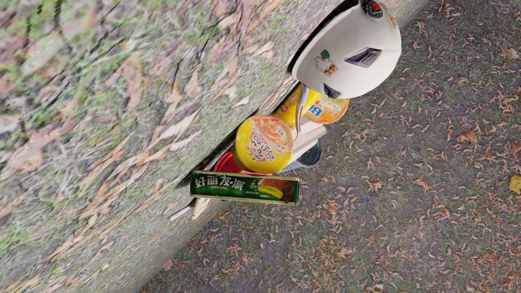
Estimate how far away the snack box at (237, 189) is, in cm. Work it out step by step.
Edges: (190, 183), (299, 191)
Actual span across the view ≈ 25.1 cm
Span in pixels = √((299 - 190)² + (191 - 183)²) = 109 px
Focal length ≈ 370 px
Distance = focal length · actual span / span in pixels = 370 · 25.1 / 109 = 85.2 cm
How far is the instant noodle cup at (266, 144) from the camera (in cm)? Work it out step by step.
Edges: (232, 146), (293, 146)
Actual span across the view ≈ 14.4 cm
Span in pixels = 293 - 232 = 61 px
Distance = focal length · actual span / span in pixels = 370 · 14.4 / 61 = 87.3 cm
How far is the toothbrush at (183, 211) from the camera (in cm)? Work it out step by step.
Edges: (169, 220), (194, 202)
Actual span across the view ≈ 9.9 cm
Span in pixels = √((194 - 169)² + (220 - 202)²) = 31 px
Distance = focal length · actual span / span in pixels = 370 · 9.9 / 31 = 118.2 cm
